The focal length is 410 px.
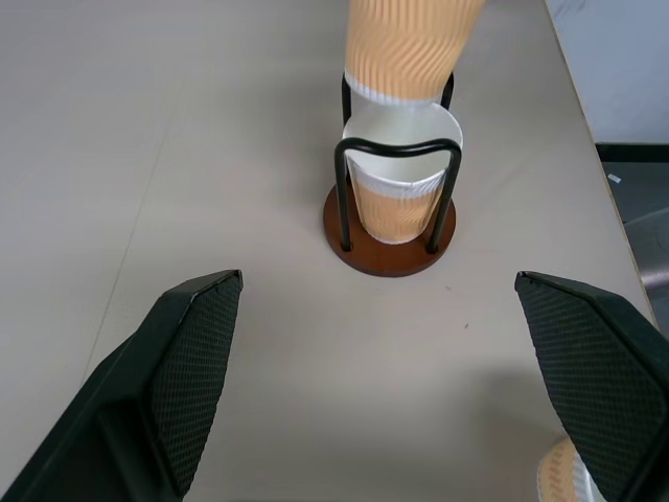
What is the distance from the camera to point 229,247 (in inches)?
12.95

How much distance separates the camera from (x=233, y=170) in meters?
0.362

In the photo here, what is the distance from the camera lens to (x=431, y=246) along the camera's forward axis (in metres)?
0.298

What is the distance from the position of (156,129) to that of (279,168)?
13.5cm

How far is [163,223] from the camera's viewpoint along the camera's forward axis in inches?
13.54

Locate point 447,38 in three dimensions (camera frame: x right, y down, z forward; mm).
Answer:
(47, -90, 172)

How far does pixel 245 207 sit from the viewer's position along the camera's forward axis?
34.4cm

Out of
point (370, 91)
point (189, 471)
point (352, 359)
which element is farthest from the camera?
point (352, 359)

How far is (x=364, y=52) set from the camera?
18.8 cm

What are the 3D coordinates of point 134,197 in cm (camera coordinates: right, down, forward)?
(-17.5, -4.9, 35.8)

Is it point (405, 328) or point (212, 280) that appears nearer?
point (212, 280)

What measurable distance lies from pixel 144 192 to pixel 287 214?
13.1 cm

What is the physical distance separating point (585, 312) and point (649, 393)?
0.058 ft

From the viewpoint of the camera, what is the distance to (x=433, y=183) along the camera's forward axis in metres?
0.237

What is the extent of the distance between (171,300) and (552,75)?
0.438 metres

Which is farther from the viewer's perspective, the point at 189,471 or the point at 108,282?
the point at 108,282

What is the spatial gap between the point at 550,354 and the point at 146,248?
1.042 feet

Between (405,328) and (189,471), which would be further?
(405,328)

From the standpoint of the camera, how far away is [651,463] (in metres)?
0.063

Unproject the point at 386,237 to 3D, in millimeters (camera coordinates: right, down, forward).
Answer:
(37, -11, 302)

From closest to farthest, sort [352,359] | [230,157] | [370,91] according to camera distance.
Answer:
1. [370,91]
2. [352,359]
3. [230,157]

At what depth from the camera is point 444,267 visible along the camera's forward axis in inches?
12.28

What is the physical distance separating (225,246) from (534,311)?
0.270 m
